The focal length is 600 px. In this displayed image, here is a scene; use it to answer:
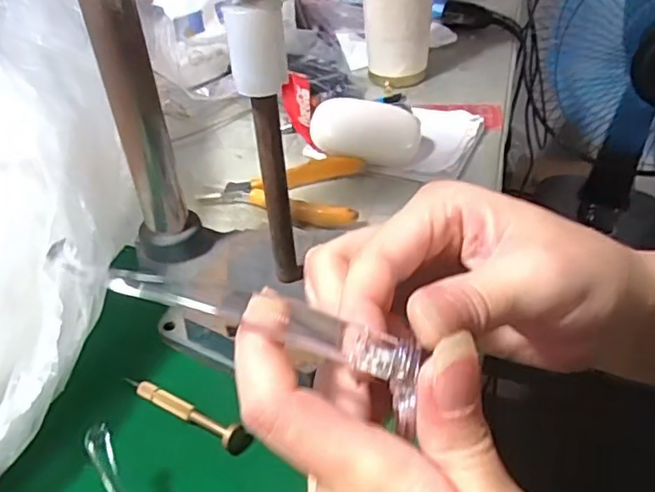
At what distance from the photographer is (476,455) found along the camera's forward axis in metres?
0.159

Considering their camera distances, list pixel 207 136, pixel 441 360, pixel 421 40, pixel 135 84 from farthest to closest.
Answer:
pixel 421 40, pixel 207 136, pixel 135 84, pixel 441 360

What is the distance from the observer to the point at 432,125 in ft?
1.894

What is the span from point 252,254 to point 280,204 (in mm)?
68

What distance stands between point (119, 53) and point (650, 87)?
601 millimetres

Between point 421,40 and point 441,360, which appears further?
point 421,40

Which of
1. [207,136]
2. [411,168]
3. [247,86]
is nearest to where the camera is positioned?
[247,86]

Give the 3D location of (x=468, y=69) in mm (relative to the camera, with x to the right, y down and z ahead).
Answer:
(162, -203, 695)

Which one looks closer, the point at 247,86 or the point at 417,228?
the point at 417,228

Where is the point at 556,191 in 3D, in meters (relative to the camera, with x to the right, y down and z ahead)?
(0.397, -0.095, 1.051)

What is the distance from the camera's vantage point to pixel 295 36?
634mm

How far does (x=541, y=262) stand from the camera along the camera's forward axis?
0.190 m

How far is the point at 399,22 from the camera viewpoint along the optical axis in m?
0.631

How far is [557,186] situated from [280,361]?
0.980 metres

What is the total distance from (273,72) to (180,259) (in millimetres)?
177

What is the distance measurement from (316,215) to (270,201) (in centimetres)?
14.2

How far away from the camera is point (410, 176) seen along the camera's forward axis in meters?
0.530

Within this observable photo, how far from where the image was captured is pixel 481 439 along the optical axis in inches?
6.40

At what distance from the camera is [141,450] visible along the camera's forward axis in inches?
13.11

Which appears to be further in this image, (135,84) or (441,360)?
(135,84)

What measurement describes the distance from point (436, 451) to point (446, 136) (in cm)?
43.8

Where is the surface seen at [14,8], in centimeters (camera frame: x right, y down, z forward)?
(-22.1, -16.8, 41.7)

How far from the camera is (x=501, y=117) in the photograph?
607 mm
